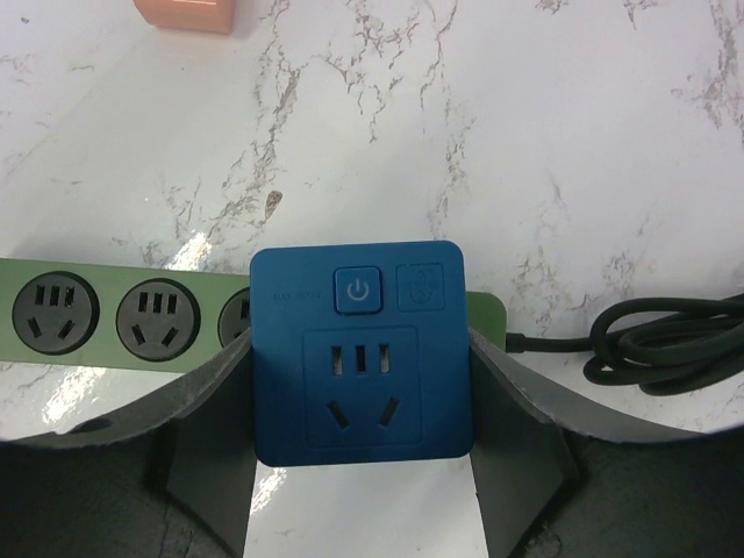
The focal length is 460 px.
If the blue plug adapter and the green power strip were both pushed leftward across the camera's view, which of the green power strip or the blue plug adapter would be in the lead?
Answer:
The green power strip
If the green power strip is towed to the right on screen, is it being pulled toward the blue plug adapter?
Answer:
Yes
